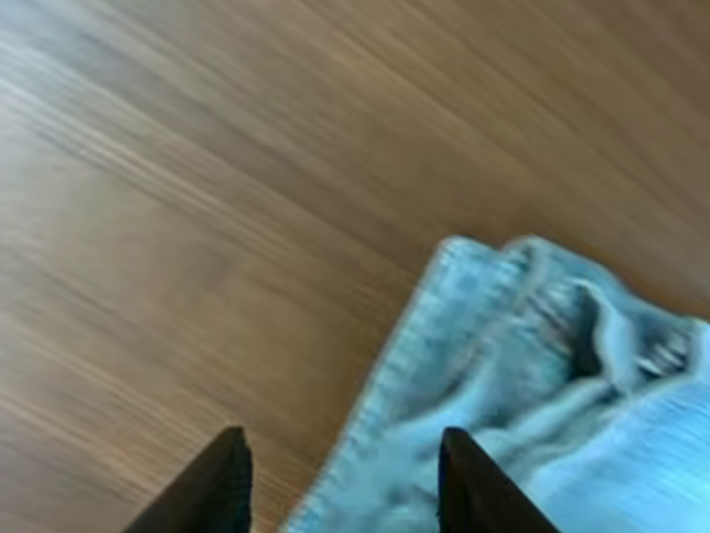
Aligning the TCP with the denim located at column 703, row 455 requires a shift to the right.
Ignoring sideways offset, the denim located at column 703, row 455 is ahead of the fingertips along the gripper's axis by 14.1 cm.
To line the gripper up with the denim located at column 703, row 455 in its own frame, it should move 16.8 cm right and 14.3 cm down.
